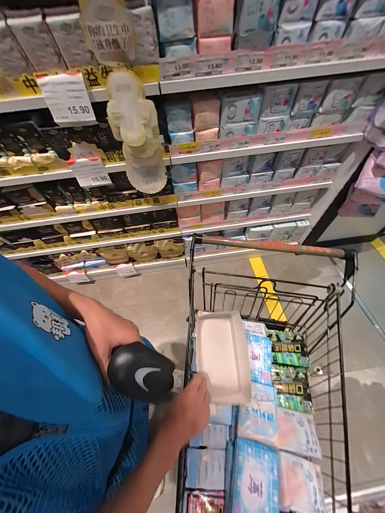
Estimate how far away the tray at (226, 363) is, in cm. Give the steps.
Endpoints: (221, 312), (224, 404)
Physical size ≈ 24.6 cm
Apparent size = √((224 - 221)² + (404 - 312)²) = 92 px
Focal length ≈ 180 px
Depth = focal length × physical size / apparent size = 180 × 24.6 / 92 = 48.1 cm
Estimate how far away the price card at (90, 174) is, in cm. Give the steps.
Endpoints: (68, 162), (112, 183)
Physical size ≈ 22.6 cm
Apparent size = √((112 - 68)² + (183 - 162)²) = 49 px
Depth = focal length × physical size / apparent size = 180 × 22.6 / 49 = 83.0 cm
